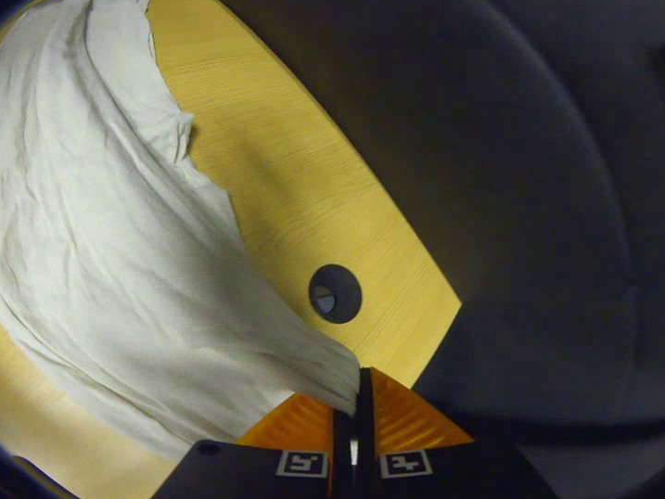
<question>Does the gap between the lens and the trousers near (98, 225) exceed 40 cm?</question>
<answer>no</answer>
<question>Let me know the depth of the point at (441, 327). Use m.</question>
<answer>0.330 m</answer>
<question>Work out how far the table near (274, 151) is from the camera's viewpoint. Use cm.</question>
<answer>26.7 cm</answer>
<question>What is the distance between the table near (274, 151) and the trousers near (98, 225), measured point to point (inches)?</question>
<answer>6.9 in</answer>
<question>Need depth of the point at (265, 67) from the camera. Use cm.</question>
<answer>27.5 cm</answer>
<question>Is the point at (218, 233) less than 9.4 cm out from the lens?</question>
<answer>no</answer>
